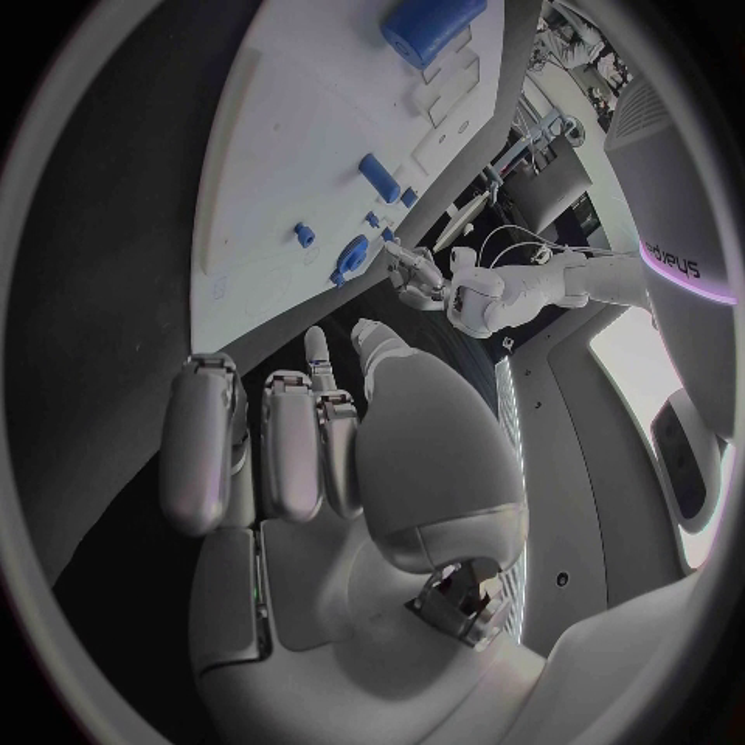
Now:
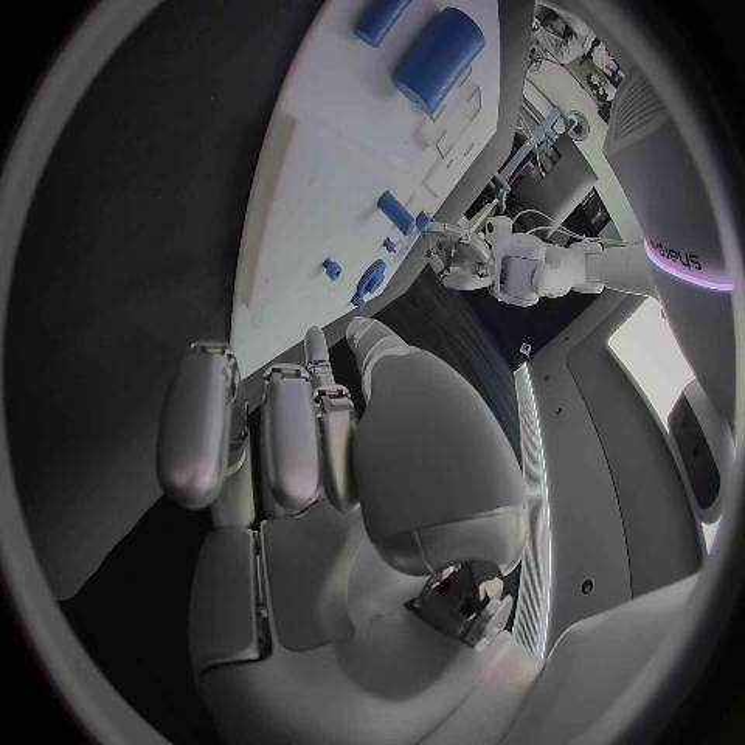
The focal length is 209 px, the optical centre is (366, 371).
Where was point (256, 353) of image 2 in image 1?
[222, 327]
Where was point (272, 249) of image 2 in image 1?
[231, 204]
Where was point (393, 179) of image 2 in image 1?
[378, 142]
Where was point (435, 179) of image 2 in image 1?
[425, 153]
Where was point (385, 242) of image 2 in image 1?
[368, 217]
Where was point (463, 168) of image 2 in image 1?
[456, 148]
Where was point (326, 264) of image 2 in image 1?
[298, 229]
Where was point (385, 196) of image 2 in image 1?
[368, 159]
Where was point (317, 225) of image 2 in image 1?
[286, 182]
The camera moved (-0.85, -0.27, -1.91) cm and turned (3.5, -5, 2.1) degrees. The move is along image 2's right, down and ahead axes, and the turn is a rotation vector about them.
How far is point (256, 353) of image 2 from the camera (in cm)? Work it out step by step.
In image 1: (222, 327)
Lens distortion: too large to triangulate
Depth by eye ≈ 21.0 cm
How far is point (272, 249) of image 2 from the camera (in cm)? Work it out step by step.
In image 1: (231, 204)
Lens distortion: too large to triangulate
Depth by eye ≈ 11.1 cm
